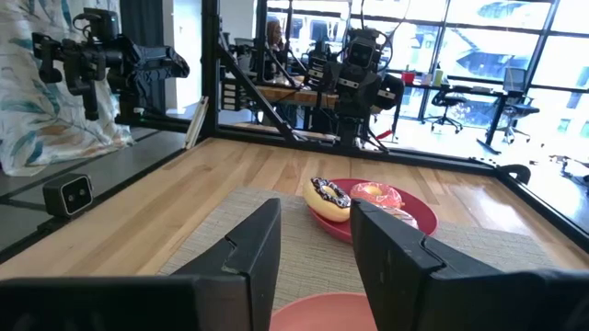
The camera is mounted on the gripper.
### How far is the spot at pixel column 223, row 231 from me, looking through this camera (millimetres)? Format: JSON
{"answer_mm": 408}

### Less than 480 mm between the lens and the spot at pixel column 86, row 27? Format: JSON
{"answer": false}

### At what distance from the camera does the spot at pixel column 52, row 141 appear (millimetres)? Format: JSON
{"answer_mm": 2422}

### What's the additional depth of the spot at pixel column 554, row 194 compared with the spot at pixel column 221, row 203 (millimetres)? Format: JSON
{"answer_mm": 136}

